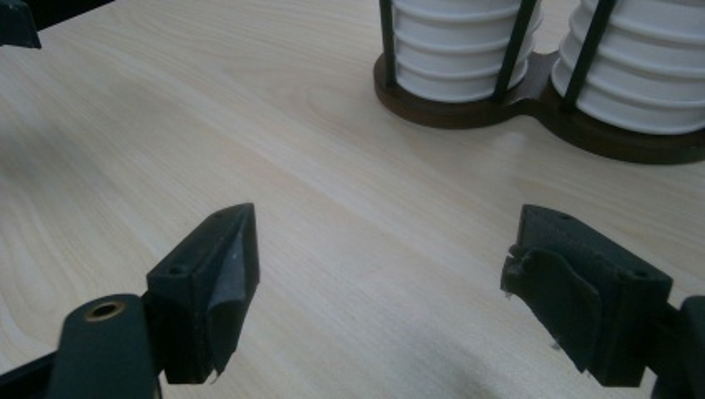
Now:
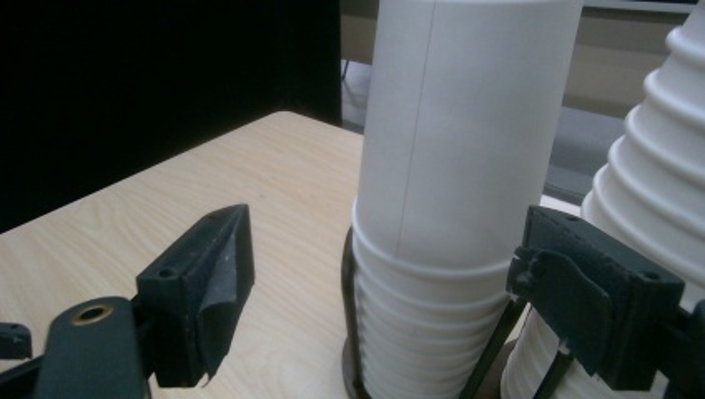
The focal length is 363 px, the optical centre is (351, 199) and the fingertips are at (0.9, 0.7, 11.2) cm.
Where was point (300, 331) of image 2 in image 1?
[327, 68]
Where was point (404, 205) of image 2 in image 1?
out of view
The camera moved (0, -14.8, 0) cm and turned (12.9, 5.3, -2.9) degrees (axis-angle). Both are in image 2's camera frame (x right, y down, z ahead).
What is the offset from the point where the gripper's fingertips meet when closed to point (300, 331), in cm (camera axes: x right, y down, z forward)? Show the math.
Same point in image 1: (327, 68)
Lens distortion: small
Without the rotation = (327, 68) rotated by (-12.9, -5.3, 2.9) degrees = (299, 152)
Disparity in y = 152 - 331 = -179 px
Pixels from centre = 152 - 199 = -47 px
Depth = (focal length × move down - pixels from centre × move ahead) / disparity = (363 × (-14.8) - (-47) × 0) / (-179) = (-5372.4 - 0) / (-179) = -5372.4 / (-179) = 30.0 cm
Right of the camera = (x - centre x) × depth / focal length = (300 - 351) × 30.0 / 363 = -4.2 cm
Down from the camera = (y - centre y) × depth / focal length = (331 - 199) × 30.0 / 363 = 10.9 cm
From the fingertips = (right, down, depth) - fingertips = (-4.2, 10.9, 30.0) - (0.9, 0.7, 11.2) = (-5.1, 10.2, 18.8) cm
Between the fingers? no
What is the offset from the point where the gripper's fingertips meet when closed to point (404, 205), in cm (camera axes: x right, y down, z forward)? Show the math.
Same point in image 1: out of view, so can't triangulate
Depth by eye ≈ 14.8 cm
Right of the camera = (x - centre x) × depth / focal length = (404 - 351) × 14.8 / 363 = 2.2 cm
Down from the camera = (y - centre y) × depth / focal length = (205 - 199) × 14.8 / 363 = 0.2 cm
From the fingertips = (right, down, depth) - fingertips = (2.2, 0.2, 14.8) - (0.9, 0.7, 11.2) = (1.3, -0.5, 3.6) cm
Between the fingers? no
